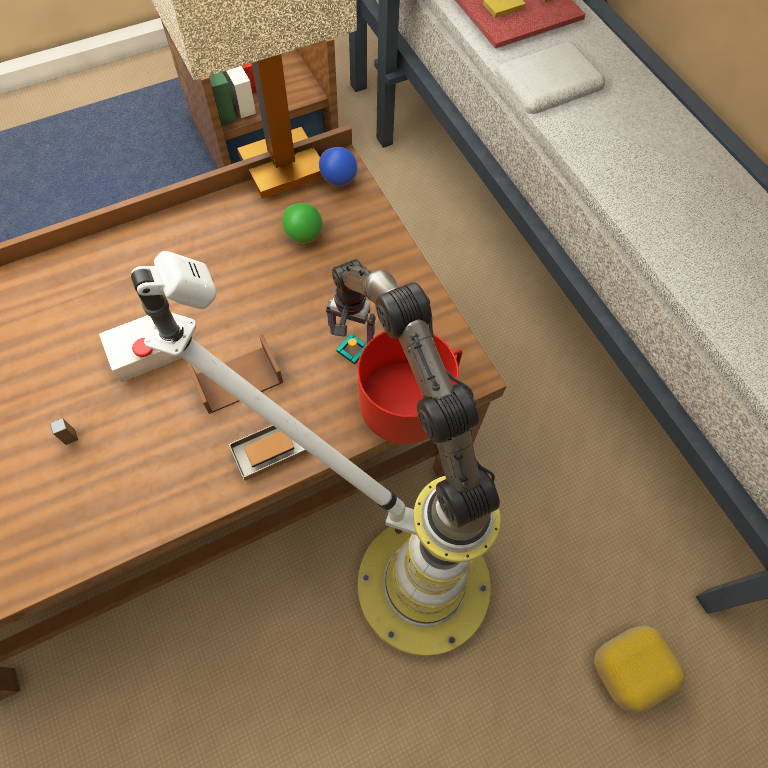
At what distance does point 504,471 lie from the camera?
227.2 centimetres

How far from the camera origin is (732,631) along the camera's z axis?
2.059m

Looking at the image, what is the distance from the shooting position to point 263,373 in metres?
1.581

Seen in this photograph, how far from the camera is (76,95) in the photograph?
3.017 metres

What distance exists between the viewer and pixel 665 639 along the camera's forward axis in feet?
6.291

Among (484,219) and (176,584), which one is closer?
(176,584)

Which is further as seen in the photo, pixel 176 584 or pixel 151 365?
pixel 176 584

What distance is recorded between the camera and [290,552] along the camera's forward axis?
2133mm

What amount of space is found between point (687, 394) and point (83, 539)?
5.266ft

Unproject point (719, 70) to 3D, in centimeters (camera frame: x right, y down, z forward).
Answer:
(113.7, -106.2, 221.0)

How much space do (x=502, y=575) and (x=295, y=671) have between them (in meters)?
0.713

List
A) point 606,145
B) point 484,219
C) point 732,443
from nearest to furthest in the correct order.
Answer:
point 732,443, point 606,145, point 484,219

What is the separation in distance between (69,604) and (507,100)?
2.131 m

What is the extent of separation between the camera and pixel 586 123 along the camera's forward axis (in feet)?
6.701

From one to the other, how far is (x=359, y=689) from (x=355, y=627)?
176mm

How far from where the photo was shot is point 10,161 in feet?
9.231

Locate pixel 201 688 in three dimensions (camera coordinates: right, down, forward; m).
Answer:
(-0.546, 0.911, 1.952)

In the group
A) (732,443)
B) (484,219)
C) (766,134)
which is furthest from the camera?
(484,219)

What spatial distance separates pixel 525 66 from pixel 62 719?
8.017 feet

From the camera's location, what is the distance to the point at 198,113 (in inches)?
104.61

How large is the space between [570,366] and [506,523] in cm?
66.5

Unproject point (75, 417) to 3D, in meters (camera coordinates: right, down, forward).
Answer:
(-0.723, 0.078, 1.528)

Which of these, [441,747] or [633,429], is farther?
[633,429]
